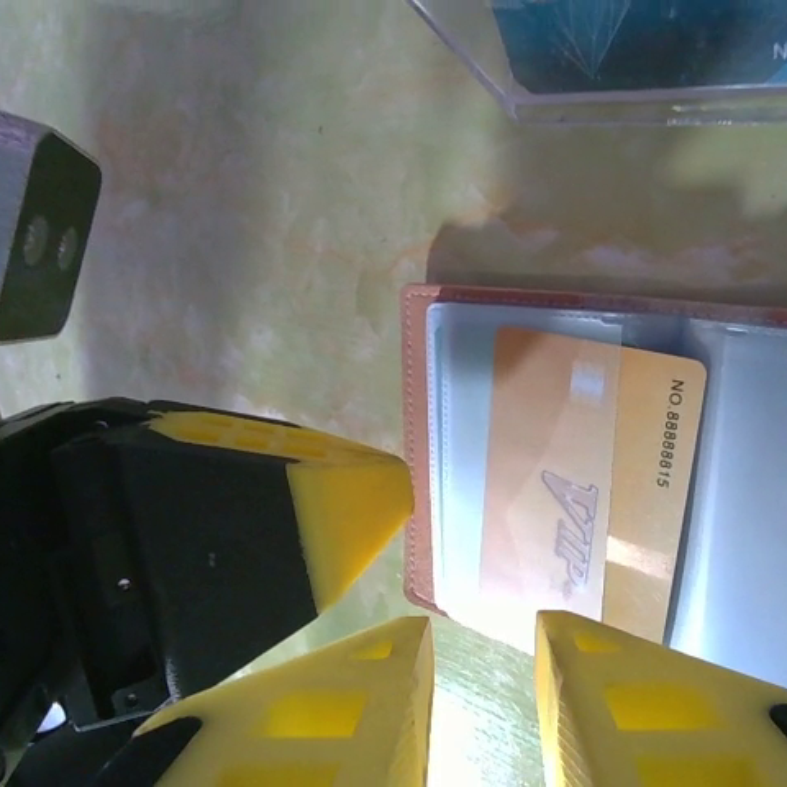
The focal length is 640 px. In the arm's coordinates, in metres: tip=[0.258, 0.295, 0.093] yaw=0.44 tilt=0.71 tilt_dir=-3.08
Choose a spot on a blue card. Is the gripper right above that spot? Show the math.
Blue card: at (714, 41)
Where the gripper would land: (665, 508)
Gap right in the picture ≈ 0.009 m
Gap up in the picture ≈ 0.094 m
Picture right, in the arm's axes = (cos(yaw), sin(yaw)) = (cos(0.44), sin(0.44)) = (0.905, 0.426)
Picture up, in the arm's axes = (-sin(yaw), cos(yaw)) = (-0.426, 0.905)
Move = gap right × picture right + gap up × picture up = 0.009 × (0.905, 0.426) + 0.094 × (-0.426, 0.905) = (-0.032, 0.089) m
Target = tip + move = (0.258, 0.295) + (-0.032, 0.089) = (0.226, 0.384) m
Distance to move = √((-0.032)² + 0.089²) = 0.095 m
Lined up (within 0.02 m)? 0.095 ≥ 0.02, so no
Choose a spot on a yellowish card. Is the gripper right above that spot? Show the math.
Yellowish card: at (591, 492)
Where the gripper would land: (665, 508)
Gap right in the picture ≈ -0.018 m
Gap up in the picture ≈ 0.001 m
Picture right, in the arm's axes = (cos(yaw), sin(yaw)) = (cos(0.44), sin(0.44)) = (0.905, 0.426)
Picture up, in the arm's axes = (-sin(yaw), cos(yaw)) = (-0.426, 0.905)
Move = gap right × picture right + gap up × picture up = -0.018 × (0.905, 0.426) + 0.001 × (-0.426, 0.905) = (-0.017, -0.007) m
Target = tip + move = (0.258, 0.295) + (-0.017, -0.007) = (0.241, 0.288) m
Distance to move = √((-0.017)² + (-0.007)²) = 0.018 m
Lined up (within 0.02 m)? 0.018 < 0.02, so yes
